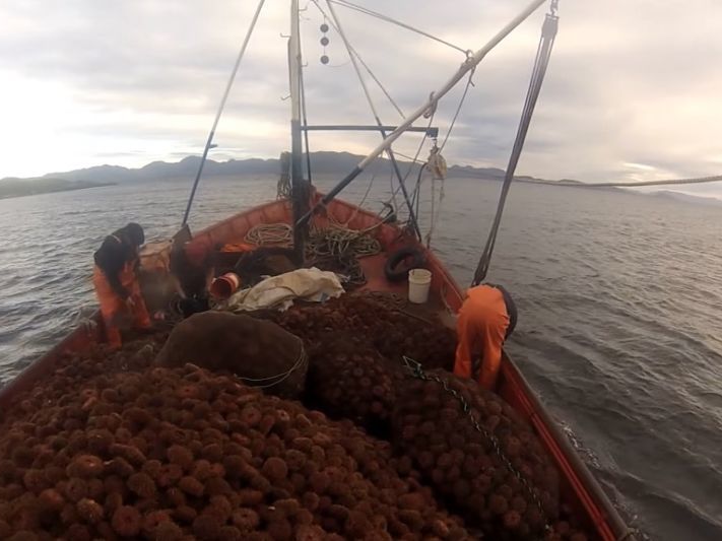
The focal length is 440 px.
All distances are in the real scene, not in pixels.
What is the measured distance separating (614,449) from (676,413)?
1.90 m

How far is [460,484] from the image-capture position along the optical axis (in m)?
2.67

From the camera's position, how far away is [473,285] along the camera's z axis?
496 cm

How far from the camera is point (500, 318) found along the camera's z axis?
402 centimetres

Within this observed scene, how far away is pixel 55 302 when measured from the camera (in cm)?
1198

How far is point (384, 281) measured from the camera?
24.3 ft

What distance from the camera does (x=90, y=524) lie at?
168cm

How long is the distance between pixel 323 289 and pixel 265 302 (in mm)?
850

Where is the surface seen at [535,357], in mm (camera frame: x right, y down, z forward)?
(3558, 1794, 9238)

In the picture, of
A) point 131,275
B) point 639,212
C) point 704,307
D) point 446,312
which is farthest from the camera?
point 639,212

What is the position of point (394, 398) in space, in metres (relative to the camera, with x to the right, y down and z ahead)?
(0.25, 0.99, 3.40)

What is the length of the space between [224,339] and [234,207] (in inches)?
1457

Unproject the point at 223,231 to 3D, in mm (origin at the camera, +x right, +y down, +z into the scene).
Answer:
(-2985, -837, 9252)

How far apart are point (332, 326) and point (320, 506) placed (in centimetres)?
259

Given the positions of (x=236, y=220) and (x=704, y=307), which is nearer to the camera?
(x=236, y=220)

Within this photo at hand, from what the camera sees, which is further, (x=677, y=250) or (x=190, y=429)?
(x=677, y=250)

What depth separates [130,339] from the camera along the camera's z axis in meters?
5.02

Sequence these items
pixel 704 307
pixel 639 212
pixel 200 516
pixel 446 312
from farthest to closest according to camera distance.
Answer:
pixel 639 212
pixel 704 307
pixel 446 312
pixel 200 516

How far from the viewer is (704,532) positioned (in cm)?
533

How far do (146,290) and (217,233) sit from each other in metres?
3.55

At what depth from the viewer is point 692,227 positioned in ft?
155

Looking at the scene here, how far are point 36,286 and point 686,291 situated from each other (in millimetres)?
22167

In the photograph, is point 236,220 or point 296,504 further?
point 236,220
